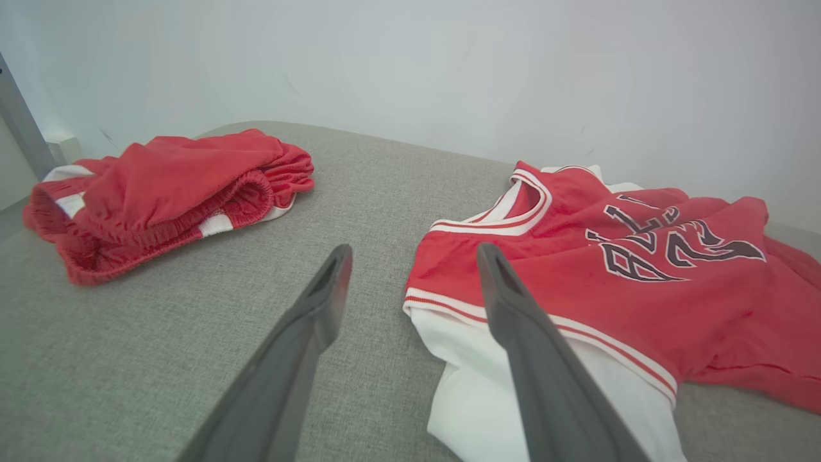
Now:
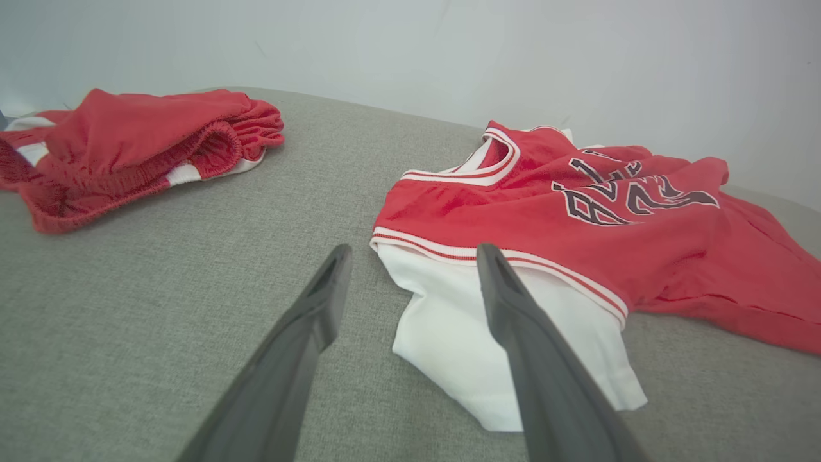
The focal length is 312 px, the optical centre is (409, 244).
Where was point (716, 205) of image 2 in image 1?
[762, 259]
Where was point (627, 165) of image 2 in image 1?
[665, 212]
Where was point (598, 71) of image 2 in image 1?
[625, 105]
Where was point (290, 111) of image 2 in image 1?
[318, 149]
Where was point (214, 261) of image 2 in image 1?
[244, 319]
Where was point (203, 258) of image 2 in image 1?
[232, 316]
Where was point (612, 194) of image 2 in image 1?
[651, 245]
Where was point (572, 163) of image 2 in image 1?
[607, 210]
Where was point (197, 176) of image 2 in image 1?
[229, 226]
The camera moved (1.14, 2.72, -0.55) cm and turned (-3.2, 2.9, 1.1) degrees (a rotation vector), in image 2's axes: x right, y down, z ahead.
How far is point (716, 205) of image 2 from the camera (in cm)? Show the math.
Match in image 1: (762, 259)
Lens distortion: too large to triangulate
Depth: about 25.8 cm
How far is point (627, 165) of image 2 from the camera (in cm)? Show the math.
Match in image 1: (665, 212)
Lens distortion: too large to triangulate
Depth: about 29.8 cm
